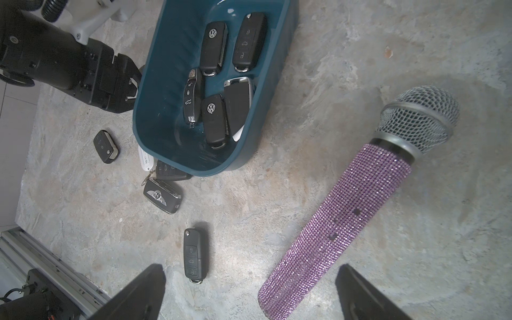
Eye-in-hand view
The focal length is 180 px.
<question>Leaving out the nearer of the car key at pixel (251,34) and the purple sequinned microphone to the camera, is the purple sequinned microphone the one left?</question>
<answer>no</answer>
<question>Which direction word would guide someone correctly about where the purple sequinned microphone is relative to the car key at pixel (251,34), left or right?</question>
<answer>right</answer>
<question>Which side of the photo, bottom or top, should a crop start from so that the purple sequinned microphone disappears before the car key at pixel (251,34)?</question>
<answer>bottom</answer>
<question>If you spun the picture half a turn, which of the car key at pixel (251,34) or the purple sequinned microphone would sit higher in the frame?</question>
<answer>the purple sequinned microphone</answer>
<question>For a time-of-flight sensor at the lens, would the car key at pixel (251,34) or the purple sequinned microphone return its echo later? Answer the car key at pixel (251,34) or the purple sequinned microphone.</question>
<answer>the car key</answer>
<question>Which of the car key at pixel (251,34) or the purple sequinned microphone could be slid right, as the camera sees it, without getting any closer to the other?</question>
<answer>the purple sequinned microphone</answer>
